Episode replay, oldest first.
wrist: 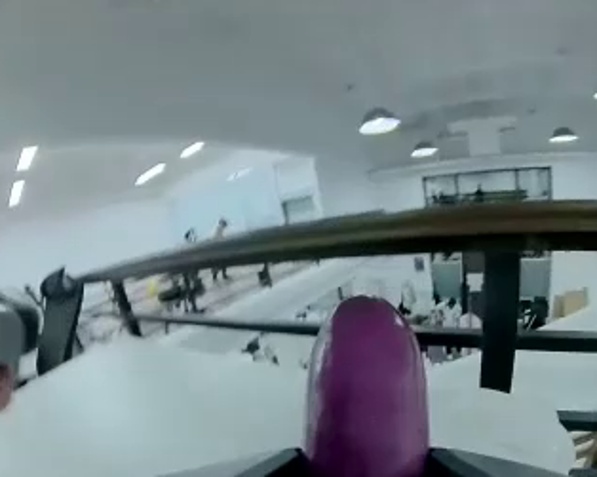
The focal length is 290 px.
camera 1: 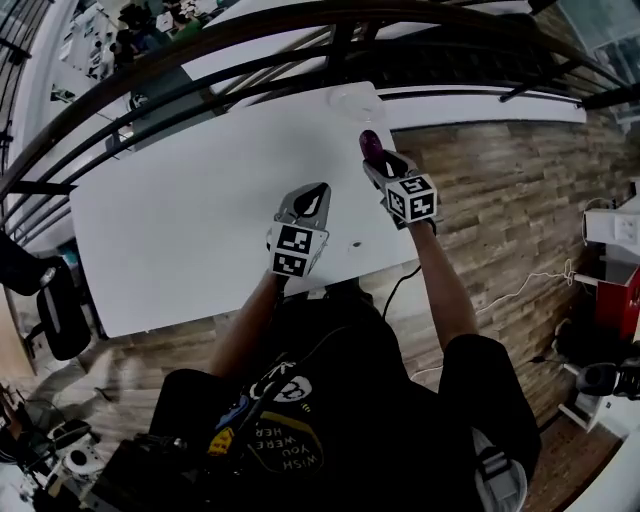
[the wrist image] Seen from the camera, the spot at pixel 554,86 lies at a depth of 3.78 meters.
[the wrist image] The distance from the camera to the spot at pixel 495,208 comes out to 0.38 meters.
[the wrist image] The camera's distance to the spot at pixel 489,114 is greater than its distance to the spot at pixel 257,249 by 4.31 meters.
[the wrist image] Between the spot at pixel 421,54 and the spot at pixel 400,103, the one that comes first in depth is the spot at pixel 421,54.
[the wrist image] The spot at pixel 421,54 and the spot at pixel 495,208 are 4.55 meters apart.
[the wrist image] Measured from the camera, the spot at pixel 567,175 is 4.94 meters away.
